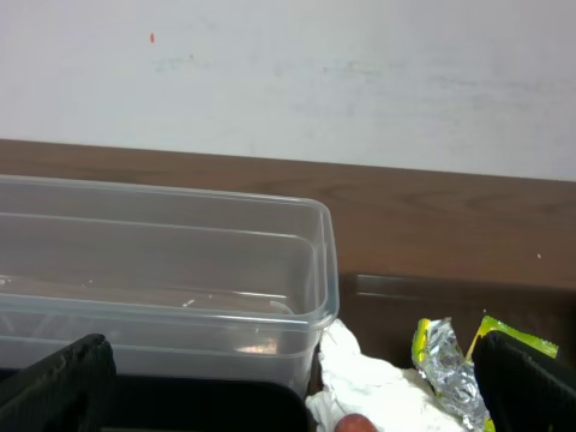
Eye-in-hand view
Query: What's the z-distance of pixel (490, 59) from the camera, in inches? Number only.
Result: 20.8
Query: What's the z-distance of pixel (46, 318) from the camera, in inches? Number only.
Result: 8.5
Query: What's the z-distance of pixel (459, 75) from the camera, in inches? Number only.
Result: 21.3
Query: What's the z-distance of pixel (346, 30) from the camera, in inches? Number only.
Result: 20.4
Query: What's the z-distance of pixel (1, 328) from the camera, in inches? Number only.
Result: 8.7
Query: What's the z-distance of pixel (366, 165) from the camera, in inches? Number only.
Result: 24.1
